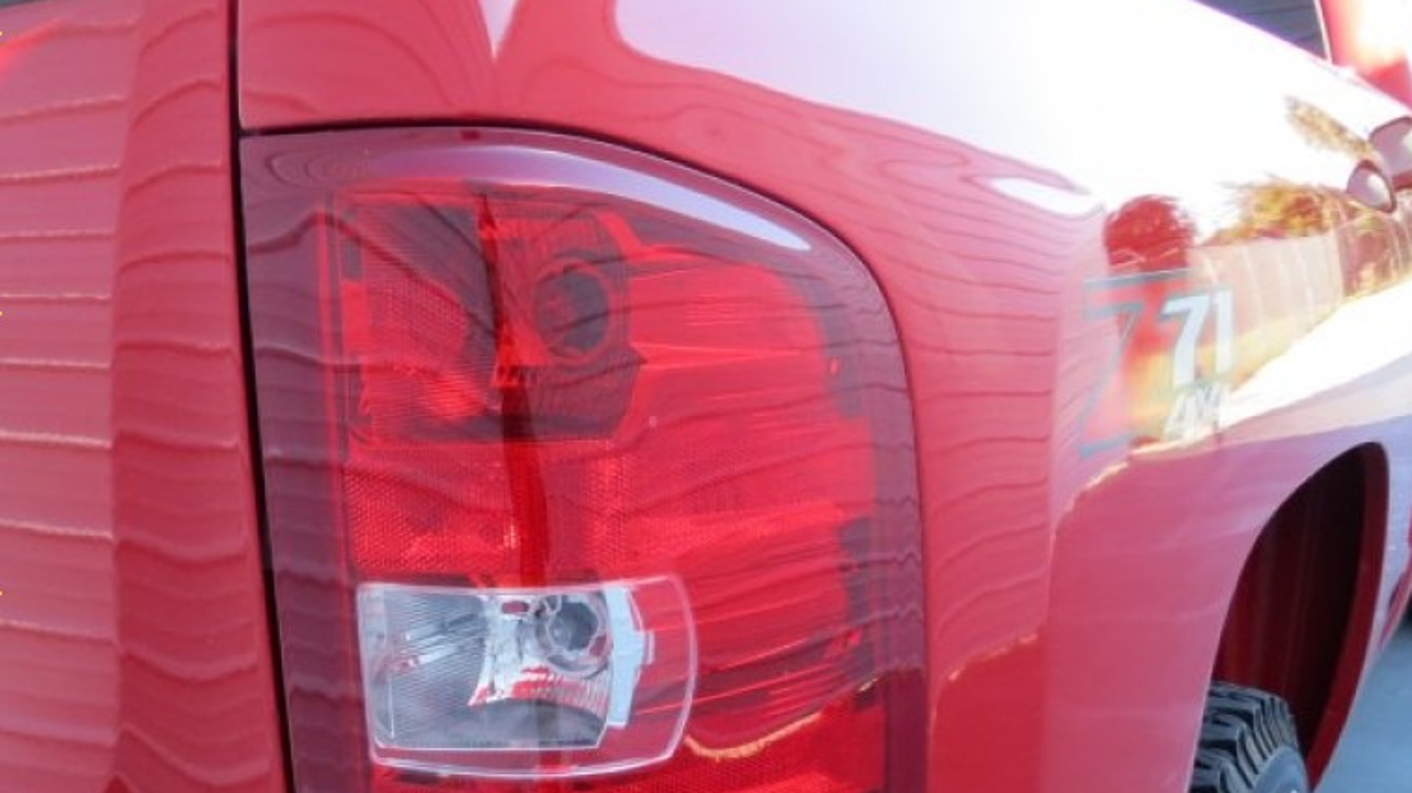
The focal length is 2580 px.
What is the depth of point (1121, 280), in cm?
216.3
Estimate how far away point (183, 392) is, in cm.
185.9
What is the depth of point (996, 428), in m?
1.98
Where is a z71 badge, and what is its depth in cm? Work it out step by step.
Location: (1157, 359)
Endpoints: (1129, 445), (1187, 269)
Size in pixels = √((1187 − 1129)² + (445 − 269)²) = 185 px
True size ≈ 16.0 cm
Depth = focal length × true size ÷ size in pixels = 2580 × 16.0 ÷ 185 = 223.1 cm
